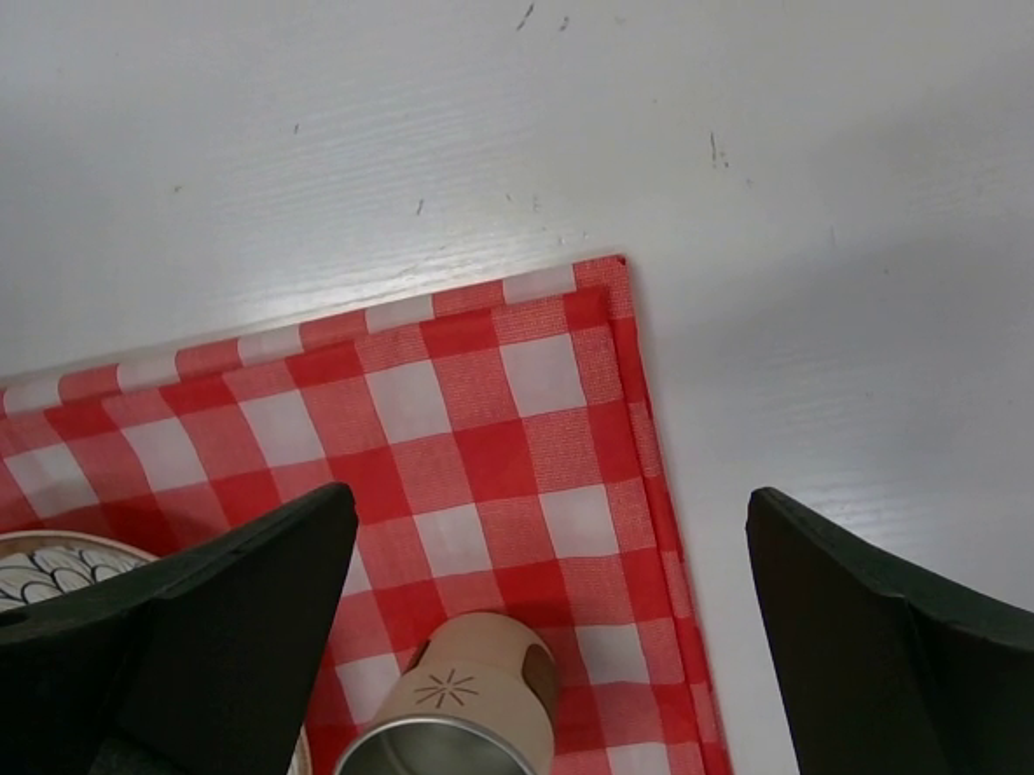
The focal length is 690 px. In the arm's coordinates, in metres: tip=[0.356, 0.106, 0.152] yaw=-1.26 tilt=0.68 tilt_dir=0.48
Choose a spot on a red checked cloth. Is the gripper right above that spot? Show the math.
Red checked cloth: pixel (482, 419)
Spot straight below the gripper: (605, 399)
Gap right in the picture ≈ -0.049 m
Gap up in the picture ≈ -0.009 m
Picture right, in the arm's axes = (cos(yaw), sin(yaw)) = (cos(-1.26), sin(-1.26)) = (0.306, -0.952)
Picture up, in the arm's axes = (-sin(yaw), cos(yaw)) = (0.952, 0.306)
Move = gap right × picture right + gap up × picture up = -0.049 × (0.306, -0.952) + (-0.009) × (0.952, 0.306) = (-0.024, 0.044) m
Goal = tip + move = (0.356, 0.106) + (-0.024, 0.044) = (0.332, 0.150) m
Distance to move = √((-0.024)² + 0.044²) = 0.050 m
Lined up (within 0.02 m)? 0.050 ≥ 0.02, so no
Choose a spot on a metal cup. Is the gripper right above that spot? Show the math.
Metal cup: pixel (451, 760)
Spot straight below the gripper: (605, 399)
Gap right in the picture ≈ -0.059 m
Gap up in the picture ≈ -0.150 m
Picture right, in the arm's axes = (cos(yaw), sin(yaw)) = (cos(-1.26), sin(-1.26)) = (0.306, -0.952)
Picture up, in the arm's axes = (-sin(yaw), cos(yaw)) = (0.952, 0.306)
Move = gap right × picture right + gap up × picture up = -0.059 × (0.306, -0.952) + (-0.150) × (0.952, 0.306) = (-0.161, 0.010) m
Goal = tip + move = (0.356, 0.106) + (-0.161, 0.010) = (0.195, 0.116) m
Distance to move = √((-0.161)² + 0.010²) = 0.161 m
Lined up (within 0.02 m)? 0.161 ≥ 0.02, so no
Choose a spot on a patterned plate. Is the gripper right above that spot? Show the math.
Patterned plate: pixel (44, 566)
Spot straight below the gripper: (605, 399)
Gap right in the picture ≈ -0.251 m
Gap up in the picture ≈ -0.081 m
Picture right, in the arm's axes = (cos(yaw), sin(yaw)) = (cos(-1.26), sin(-1.26)) = (0.306, -0.952)
Picture up, in the arm's axes = (-sin(yaw), cos(yaw)) = (0.952, 0.306)
Move = gap right × picture right + gap up × picture up = -0.251 × (0.306, -0.952) + (-0.081) × (0.952, 0.306) = (-0.154, 0.214) m
Goal = tip + move = (0.356, 0.106) + (-0.154, 0.214) = (0.202, 0.320) m
Distance to move = √((-0.154)² + 0.214²) = 0.264 m
Lined up (within 0.02 m)? 0.264 ≥ 0.02, so no
